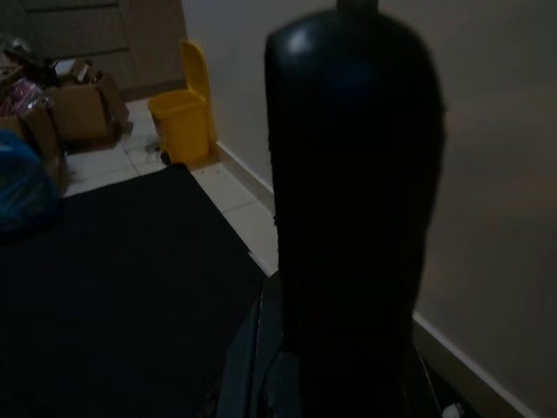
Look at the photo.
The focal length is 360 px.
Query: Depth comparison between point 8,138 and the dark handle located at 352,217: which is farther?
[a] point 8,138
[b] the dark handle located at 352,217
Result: a
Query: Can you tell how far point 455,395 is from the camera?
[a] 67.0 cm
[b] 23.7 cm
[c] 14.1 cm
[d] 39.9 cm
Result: a
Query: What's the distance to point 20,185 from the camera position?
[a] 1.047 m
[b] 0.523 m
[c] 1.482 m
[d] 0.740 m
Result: a
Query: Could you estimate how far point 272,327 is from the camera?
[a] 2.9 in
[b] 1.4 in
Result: a
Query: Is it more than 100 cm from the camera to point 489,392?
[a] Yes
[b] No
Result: b
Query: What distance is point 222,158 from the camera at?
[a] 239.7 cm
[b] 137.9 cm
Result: b
